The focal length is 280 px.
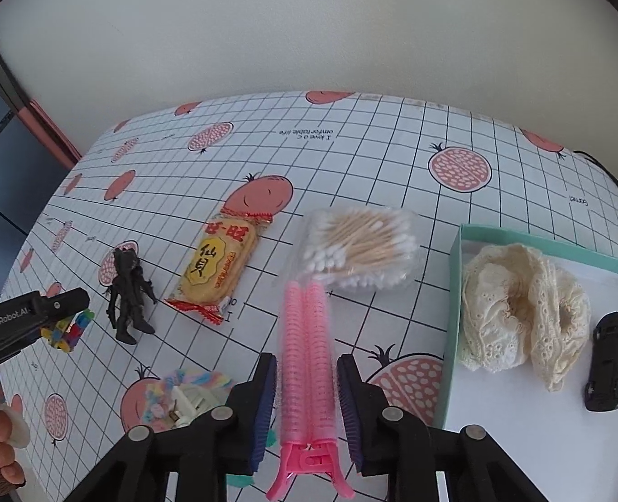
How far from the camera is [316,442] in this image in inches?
3.77

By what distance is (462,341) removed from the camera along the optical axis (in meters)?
0.133

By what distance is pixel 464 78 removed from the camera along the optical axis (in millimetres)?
296

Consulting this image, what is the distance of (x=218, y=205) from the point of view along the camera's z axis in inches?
10.58

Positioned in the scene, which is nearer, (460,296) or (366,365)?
(460,296)

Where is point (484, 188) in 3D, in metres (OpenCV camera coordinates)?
(0.157, -0.062, 0.213)

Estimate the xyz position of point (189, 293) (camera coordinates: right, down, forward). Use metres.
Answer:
(-0.088, 0.029, 0.190)

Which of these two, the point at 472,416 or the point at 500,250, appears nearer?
the point at 472,416

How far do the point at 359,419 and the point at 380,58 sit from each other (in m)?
0.438

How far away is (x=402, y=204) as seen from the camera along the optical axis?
0.220 metres

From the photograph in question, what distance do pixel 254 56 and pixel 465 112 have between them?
0.356 metres

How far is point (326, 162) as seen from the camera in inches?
10.49

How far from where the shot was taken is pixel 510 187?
0.681 feet

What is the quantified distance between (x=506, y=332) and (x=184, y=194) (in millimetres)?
325

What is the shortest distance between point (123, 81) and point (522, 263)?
34.75 inches

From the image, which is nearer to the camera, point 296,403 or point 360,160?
point 296,403

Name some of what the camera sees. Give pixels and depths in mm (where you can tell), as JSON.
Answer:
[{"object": "teal box", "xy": [456, 286], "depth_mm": 153}, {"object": "pink hair clip", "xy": [308, 354], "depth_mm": 124}, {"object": "white clip", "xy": [181, 399], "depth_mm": 126}, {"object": "black toy car", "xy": [609, 363]}, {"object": "yellow rice-cracker pack", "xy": [219, 268], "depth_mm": 196}]

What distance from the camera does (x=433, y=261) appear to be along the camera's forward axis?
0.188m
